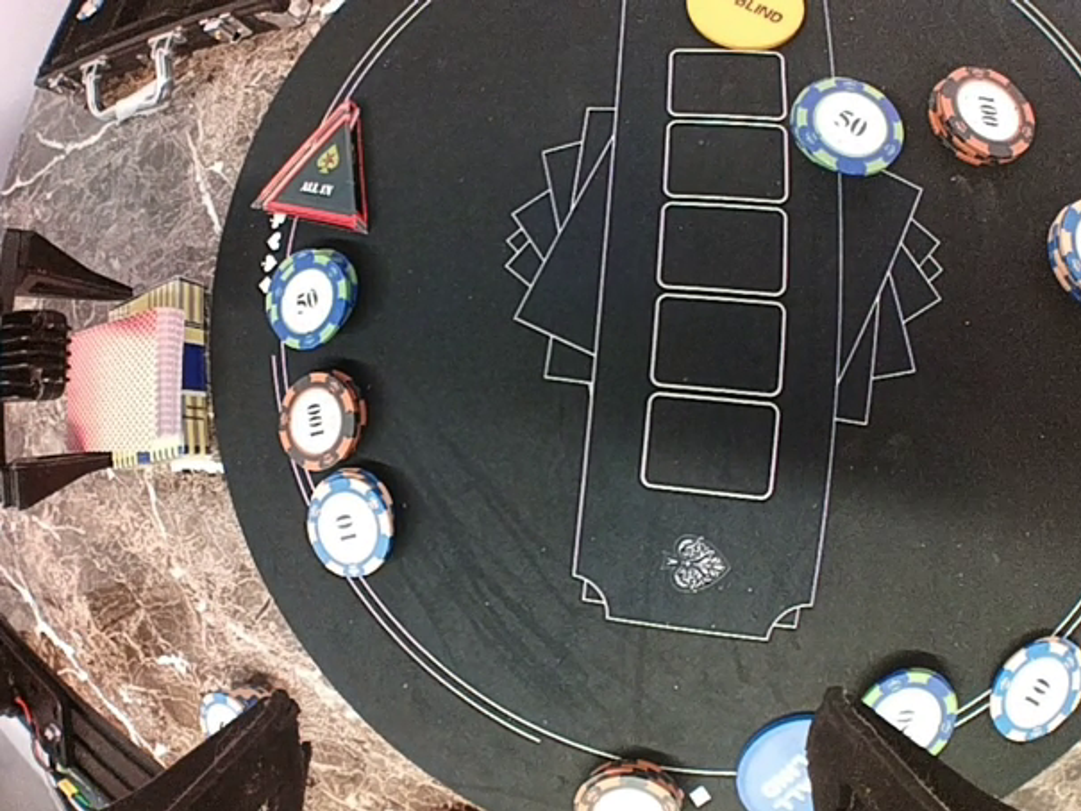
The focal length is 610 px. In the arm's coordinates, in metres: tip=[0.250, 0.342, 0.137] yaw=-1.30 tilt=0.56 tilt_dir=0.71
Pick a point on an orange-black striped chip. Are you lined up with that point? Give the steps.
Orange-black striped chip: at (324, 415)
Going straight down, the gripper lands at: (645, 593)
Offset right in the image ≈ -0.126 m
Offset up in the image ≈ 0.065 m
Image right, in the arm's axes = (cos(yaw), sin(yaw)) = (cos(-1.30), sin(-1.30)) = (0.267, -0.964)
Image up, in the arm's axes = (-sin(yaw), cos(yaw)) = (0.964, 0.267)
Move = offset right × image right + offset up × image up = -0.126 × (0.267, -0.964) + 0.065 × (0.964, 0.267) = (0.029, 0.139) m
New position = tip + move = (0.250, 0.342) + (0.029, 0.139) = (0.279, 0.481) m
Distance to move = √(0.029² + 0.139²) = 0.142 m
Lined up (within 0.02 m)? 0.142 ≥ 0.02, so no
